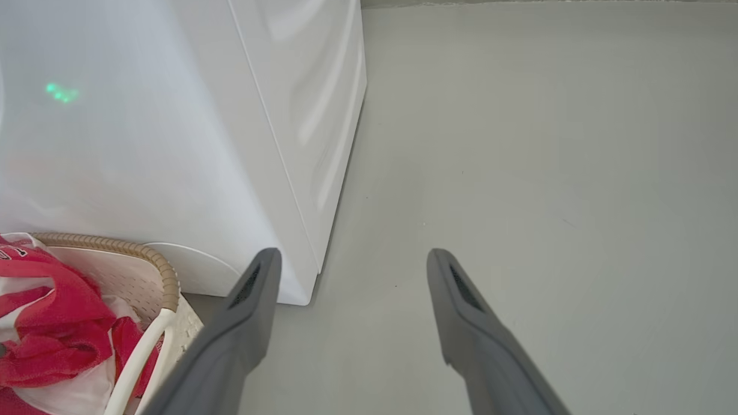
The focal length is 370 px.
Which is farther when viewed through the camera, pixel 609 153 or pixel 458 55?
pixel 458 55

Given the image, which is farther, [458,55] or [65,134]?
[458,55]

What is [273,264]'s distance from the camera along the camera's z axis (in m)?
0.10

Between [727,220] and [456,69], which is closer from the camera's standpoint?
[727,220]

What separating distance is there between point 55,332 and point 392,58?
2.392 ft

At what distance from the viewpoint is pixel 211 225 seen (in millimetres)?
291

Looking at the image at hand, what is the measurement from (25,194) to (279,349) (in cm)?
27.5

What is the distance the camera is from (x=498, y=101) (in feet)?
2.16

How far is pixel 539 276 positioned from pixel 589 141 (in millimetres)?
262

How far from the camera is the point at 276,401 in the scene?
0.34m

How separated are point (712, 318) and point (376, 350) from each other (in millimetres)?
337

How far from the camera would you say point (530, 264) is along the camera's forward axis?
1.413ft

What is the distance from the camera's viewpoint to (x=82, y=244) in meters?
0.32

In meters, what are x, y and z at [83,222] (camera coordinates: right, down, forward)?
(-0.260, 0.013, 0.311)

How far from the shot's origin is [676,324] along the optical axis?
370mm

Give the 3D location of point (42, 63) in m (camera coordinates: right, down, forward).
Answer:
(-0.180, -0.080, 0.189)

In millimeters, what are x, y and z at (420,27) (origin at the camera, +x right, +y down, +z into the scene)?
(115, -412, 874)

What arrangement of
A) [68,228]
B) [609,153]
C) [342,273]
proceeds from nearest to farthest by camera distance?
[68,228] < [342,273] < [609,153]

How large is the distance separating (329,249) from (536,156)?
0.33 metres

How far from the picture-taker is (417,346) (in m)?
0.37

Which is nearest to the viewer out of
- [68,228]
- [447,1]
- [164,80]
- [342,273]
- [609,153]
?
[164,80]

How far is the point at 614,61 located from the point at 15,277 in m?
0.92

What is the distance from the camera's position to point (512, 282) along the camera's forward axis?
0.42 meters
